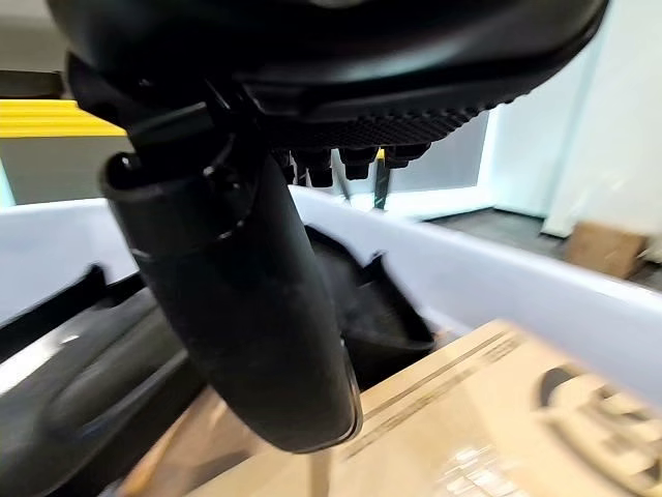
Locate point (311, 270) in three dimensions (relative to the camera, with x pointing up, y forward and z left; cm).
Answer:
(-0.3, 6.9, 0.4)

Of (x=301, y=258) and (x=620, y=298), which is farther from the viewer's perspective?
(x=620, y=298)

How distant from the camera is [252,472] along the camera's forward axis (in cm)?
12.8

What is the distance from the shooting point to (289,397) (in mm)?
74

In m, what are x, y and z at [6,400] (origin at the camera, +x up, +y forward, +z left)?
(-0.071, 0.153, 0.162)

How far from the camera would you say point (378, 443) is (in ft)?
0.455

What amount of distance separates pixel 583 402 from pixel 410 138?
0.174m

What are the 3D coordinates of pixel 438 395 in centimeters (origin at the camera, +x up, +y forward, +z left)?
(-7.1, 16.4, -5.6)

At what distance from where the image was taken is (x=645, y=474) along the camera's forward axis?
0.404ft

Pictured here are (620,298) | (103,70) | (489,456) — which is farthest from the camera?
(620,298)

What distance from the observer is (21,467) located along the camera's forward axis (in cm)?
12.6

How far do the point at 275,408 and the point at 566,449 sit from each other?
138 mm

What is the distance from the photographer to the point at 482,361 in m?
0.185

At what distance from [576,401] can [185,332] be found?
0.624 feet

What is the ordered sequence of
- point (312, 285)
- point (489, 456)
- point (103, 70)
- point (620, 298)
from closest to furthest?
point (103, 70)
point (312, 285)
point (489, 456)
point (620, 298)

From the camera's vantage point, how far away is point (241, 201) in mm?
54

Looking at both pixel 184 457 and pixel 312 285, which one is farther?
pixel 184 457

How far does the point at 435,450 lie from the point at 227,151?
0.478 feet

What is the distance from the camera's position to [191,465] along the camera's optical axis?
162 mm

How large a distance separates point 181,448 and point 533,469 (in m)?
0.171

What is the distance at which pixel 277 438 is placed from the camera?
0.083 metres

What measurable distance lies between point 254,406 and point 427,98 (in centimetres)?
7.4

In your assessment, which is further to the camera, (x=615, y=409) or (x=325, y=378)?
(x=615, y=409)
